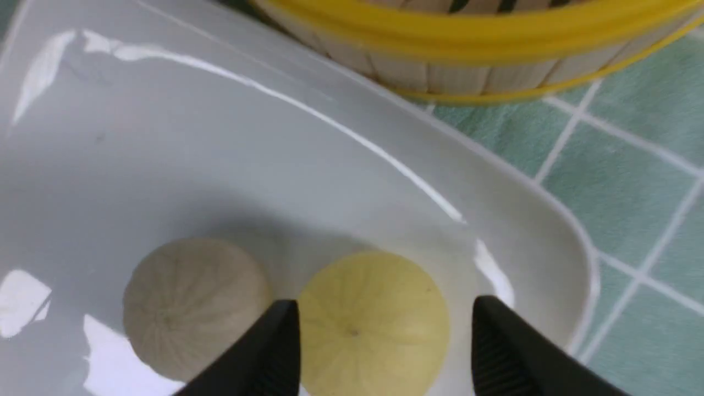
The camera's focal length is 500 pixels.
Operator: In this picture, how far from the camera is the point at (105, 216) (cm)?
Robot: About 21.0 centimeters from the camera.
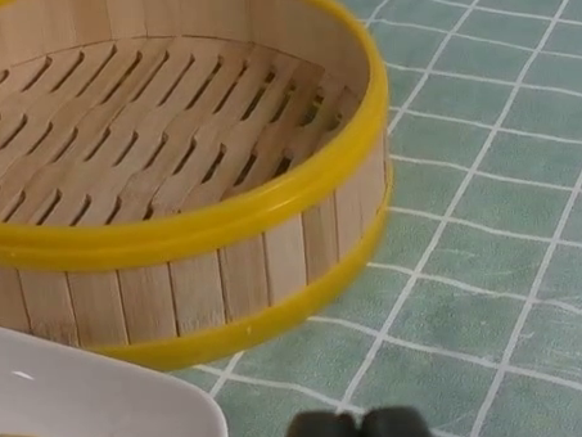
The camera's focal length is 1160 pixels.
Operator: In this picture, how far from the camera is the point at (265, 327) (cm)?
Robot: About 45.5 centimeters from the camera.
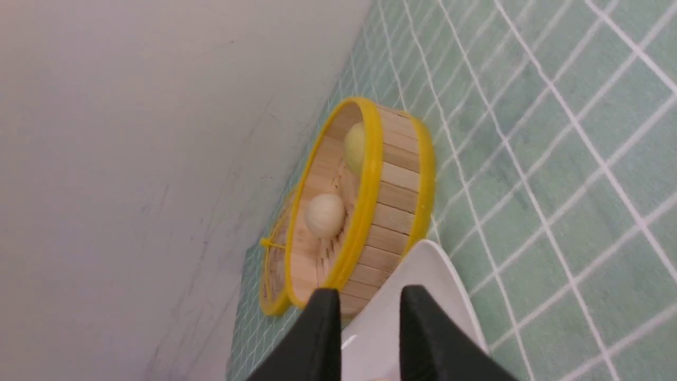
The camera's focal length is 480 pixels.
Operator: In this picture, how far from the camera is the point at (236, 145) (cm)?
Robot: About 92.6 centimeters from the camera.
